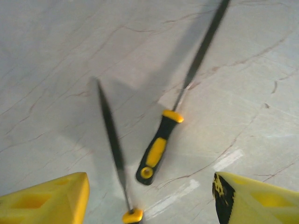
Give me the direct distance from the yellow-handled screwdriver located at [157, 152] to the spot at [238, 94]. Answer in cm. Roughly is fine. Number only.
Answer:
8
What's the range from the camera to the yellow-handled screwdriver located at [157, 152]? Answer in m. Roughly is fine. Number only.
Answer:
0.14
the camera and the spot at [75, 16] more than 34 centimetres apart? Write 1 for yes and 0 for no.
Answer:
0
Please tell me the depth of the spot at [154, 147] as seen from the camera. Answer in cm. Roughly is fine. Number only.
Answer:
14
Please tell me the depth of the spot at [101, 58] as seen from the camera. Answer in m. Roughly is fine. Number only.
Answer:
0.15
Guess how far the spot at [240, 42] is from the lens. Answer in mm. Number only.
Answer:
140
